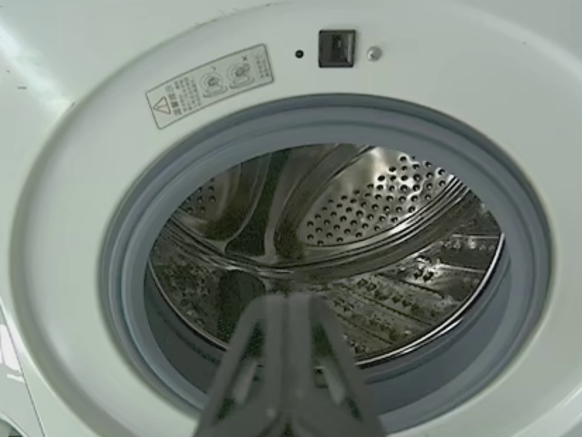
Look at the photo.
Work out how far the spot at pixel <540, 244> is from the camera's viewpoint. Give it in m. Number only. 0.506
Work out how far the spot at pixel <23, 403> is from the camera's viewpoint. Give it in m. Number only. 0.581
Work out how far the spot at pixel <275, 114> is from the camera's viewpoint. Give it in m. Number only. 0.446
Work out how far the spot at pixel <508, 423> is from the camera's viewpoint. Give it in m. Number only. 0.620
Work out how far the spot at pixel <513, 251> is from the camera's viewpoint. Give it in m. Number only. 0.512
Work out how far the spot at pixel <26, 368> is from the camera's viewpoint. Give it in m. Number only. 0.553
